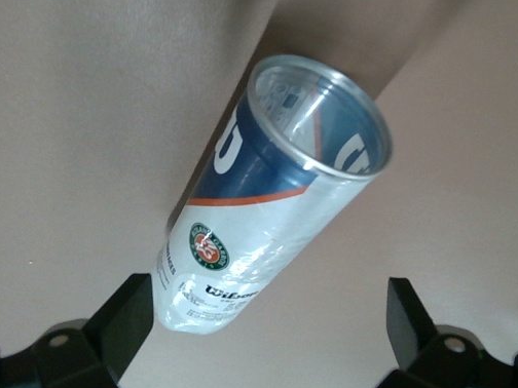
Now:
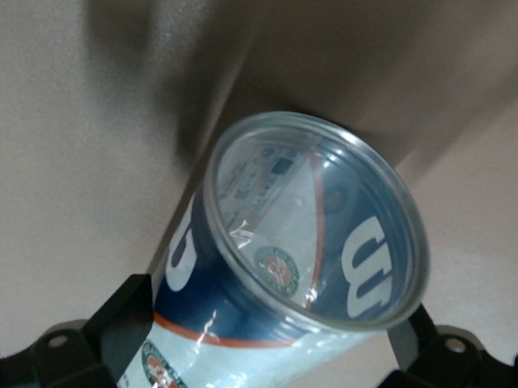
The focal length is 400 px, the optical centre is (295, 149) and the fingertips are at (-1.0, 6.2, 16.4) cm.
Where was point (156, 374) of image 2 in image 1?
[202, 248]
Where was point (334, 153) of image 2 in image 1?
[327, 88]
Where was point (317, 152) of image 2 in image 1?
[315, 89]
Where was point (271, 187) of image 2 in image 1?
[282, 118]
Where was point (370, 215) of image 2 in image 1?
[353, 132]
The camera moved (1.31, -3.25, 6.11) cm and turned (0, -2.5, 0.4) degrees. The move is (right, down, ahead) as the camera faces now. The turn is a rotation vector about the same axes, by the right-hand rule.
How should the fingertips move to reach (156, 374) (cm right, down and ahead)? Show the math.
In image 1: (202, 248)
Lens distortion: small
Corrected for the turn = (202, 248) rotated by (0, 2.5, -0.4) degrees = (221, 248)
Parallax in y = 248 - 374 = -126 px
Pixels from centre = 248 - 149 = 99 px
Depth = (focal length * move down - pixels from centre * move ahead) / parallax = (400 * (-3.25) - 99 * 6.11) / (-126) = (-1300 - 604.89) / (-126) = -1904.89 / (-126) = 15.1 cm
Right of the camera = (x - centre x) * depth / focal length = (156 - 295) * 15.1 / 400 = -5.2 cm
Down from the camera = (y - centre y) * depth / focal length = (374 - 149) * 15.1 / 400 = 8.5 cm
Offset = (right, down, depth) - fingertips = (-5.2, 8.5, 15.1) - (-1.0, 6.2, 16.4) = (-4.2, 2.3, -1.3) cm
Between the fingers? no
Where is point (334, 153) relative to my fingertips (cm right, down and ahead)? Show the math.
In image 1: (327, 88)
Lens distortion: small
Corrected for the turn = (327, 88) rotated by (0, 2.5, -0.4) degrees = (344, 87)
Parallax in y = 87 - 153 = -66 px
Pixels from centre = 87 - 149 = -62 px
Depth = (focal length * move down - pixels from centre * move ahead) / parallax = (400 * (-3.25) - (-62) * 6.11) / (-66) = (-1300 - (-378.82)) / (-66) = -921.18 / (-66) = 14.0 cm
Right of the camera = (x - centre x) * depth / focal length = (334 - 295) * 14.0 / 400 = 1.4 cm
Down from the camera = (y - centre y) * depth / focal length = (153 - 149) * 14.0 / 400 = 0.1 cm
Offset = (right, down, depth) - fingertips = (1.4, 0.1, 14.0) - (-1.0, 6.2, 16.4) = (2.4, -6.1, -2.4) cm
Between the fingers? no
